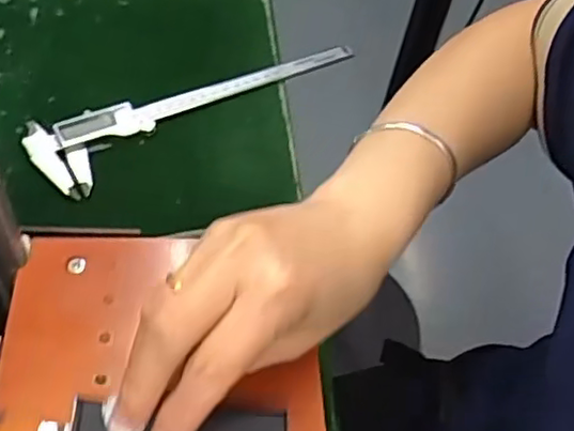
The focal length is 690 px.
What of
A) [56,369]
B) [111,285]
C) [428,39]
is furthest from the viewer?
[428,39]

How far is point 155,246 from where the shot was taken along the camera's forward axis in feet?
1.096

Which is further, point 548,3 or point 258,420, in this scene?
point 548,3

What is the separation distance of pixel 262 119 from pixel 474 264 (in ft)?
0.765

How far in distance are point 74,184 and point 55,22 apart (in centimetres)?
18.6

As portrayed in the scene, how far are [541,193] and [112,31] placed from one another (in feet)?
1.320

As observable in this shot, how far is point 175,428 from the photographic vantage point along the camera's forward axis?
10.22 inches

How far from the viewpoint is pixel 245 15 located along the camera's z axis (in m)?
0.657

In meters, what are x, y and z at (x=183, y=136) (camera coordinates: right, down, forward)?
(-0.081, -0.062, 0.539)

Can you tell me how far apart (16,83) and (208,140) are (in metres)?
0.166

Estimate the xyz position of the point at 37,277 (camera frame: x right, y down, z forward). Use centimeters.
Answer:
(-11.7, 2.9, 32.1)

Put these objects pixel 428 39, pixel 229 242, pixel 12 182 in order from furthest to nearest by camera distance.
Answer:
pixel 428 39
pixel 12 182
pixel 229 242

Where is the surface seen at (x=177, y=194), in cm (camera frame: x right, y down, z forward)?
(-7.9, -1.5, 49.5)

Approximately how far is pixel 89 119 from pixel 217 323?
0.314m

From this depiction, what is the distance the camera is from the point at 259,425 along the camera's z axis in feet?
0.920

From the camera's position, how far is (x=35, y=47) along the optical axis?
0.579 metres

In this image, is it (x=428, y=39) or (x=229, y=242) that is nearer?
(x=229, y=242)

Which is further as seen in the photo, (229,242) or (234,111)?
(234,111)

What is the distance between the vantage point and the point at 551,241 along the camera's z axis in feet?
2.017

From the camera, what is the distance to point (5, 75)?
0.559 meters

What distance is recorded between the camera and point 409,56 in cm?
82.4

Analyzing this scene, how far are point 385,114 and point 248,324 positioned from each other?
0.171 m

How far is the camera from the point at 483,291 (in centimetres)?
62.8
